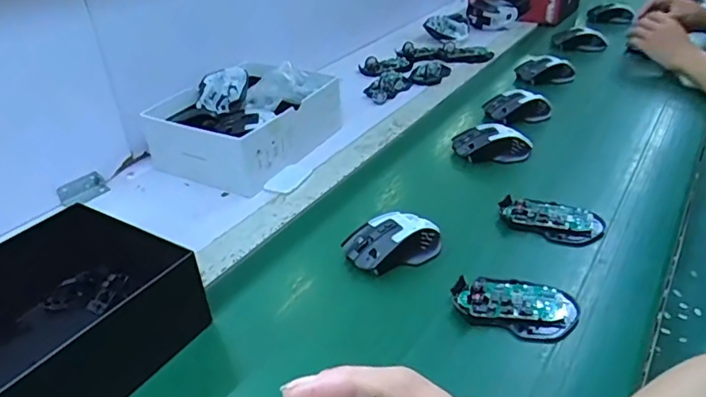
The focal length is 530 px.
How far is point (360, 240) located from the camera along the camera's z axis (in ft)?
1.92

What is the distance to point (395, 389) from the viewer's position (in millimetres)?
192

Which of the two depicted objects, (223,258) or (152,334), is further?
(223,258)

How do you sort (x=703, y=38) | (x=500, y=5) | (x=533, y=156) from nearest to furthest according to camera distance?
(x=533, y=156) → (x=703, y=38) → (x=500, y=5)

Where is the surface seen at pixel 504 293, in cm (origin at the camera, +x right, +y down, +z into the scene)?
(14.7, 9.3, 51.6)

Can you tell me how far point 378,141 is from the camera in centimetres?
83.2

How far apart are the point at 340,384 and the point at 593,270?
44.5 centimetres

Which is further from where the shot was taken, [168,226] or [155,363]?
[168,226]

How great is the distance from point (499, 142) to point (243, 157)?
351 millimetres

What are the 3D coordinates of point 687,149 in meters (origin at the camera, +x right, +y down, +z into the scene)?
(0.471, -0.070, 0.749)

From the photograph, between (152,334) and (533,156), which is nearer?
(152,334)

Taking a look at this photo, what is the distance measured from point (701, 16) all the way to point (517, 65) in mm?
347

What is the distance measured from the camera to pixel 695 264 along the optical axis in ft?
1.80

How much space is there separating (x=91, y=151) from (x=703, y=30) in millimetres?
1094

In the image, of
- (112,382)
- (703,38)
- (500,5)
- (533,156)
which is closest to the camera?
(112,382)

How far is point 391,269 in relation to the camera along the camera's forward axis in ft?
1.85

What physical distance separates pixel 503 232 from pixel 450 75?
51.7cm

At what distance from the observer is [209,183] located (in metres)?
0.74

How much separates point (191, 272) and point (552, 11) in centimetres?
122.2

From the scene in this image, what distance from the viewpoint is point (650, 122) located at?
0.82 m

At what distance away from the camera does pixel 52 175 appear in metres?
0.71

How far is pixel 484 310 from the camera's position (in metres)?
0.50

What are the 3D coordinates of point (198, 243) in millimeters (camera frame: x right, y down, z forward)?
(-185, 54, 634)
